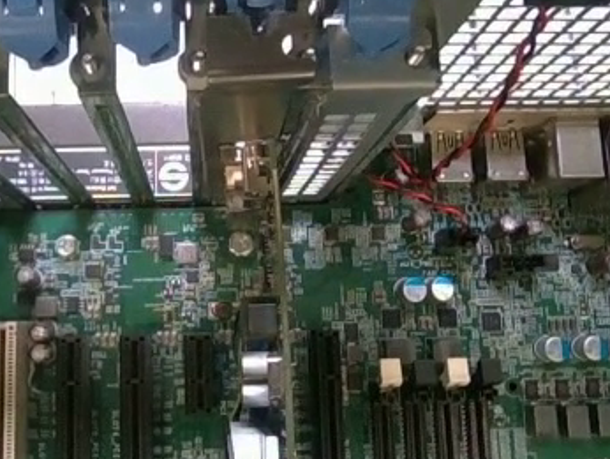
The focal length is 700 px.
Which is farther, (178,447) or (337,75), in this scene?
(178,447)

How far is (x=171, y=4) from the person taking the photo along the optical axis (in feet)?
0.39

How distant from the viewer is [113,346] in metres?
0.22

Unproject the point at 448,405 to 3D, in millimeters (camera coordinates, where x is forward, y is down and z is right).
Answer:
(231, 56, 45)

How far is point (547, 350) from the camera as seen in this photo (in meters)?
0.24

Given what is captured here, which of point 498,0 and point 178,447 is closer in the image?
point 498,0

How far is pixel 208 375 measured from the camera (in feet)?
0.73

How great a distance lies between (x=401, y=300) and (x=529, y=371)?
48 mm

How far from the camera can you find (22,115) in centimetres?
13.7

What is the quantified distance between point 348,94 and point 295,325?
0.12 meters

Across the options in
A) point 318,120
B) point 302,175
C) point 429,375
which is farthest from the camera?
point 429,375

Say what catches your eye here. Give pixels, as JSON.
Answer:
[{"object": "gpu", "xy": [272, 323]}]

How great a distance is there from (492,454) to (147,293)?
4.89 inches

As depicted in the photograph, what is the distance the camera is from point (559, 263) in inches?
9.82

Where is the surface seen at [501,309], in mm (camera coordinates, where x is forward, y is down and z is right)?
(244, 27, 65)

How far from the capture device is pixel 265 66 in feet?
0.43

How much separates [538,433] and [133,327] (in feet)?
0.45

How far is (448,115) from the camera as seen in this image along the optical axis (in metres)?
0.22
